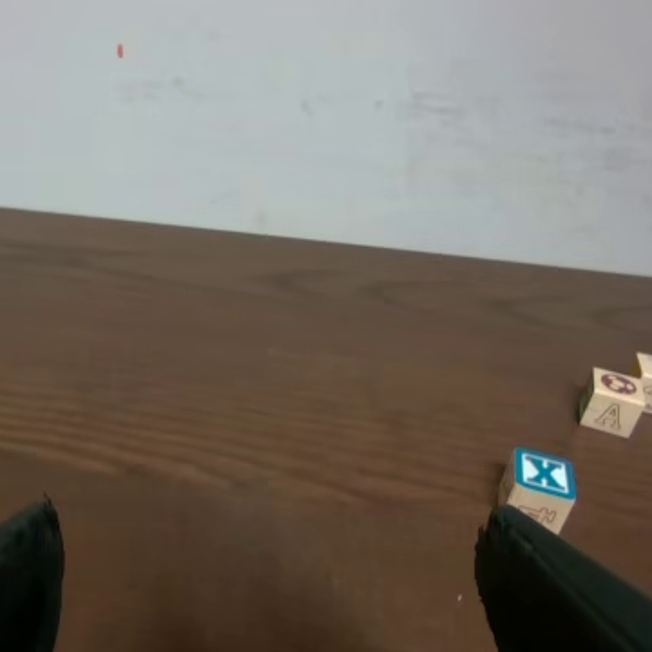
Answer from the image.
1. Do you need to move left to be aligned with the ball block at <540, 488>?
no
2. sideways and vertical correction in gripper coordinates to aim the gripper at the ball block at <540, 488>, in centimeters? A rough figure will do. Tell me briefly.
It's 13cm right and 13cm down.
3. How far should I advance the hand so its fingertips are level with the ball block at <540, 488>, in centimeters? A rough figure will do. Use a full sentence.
The gripper's remaining advance to be level with the ball block at <540, 488> is 16cm.
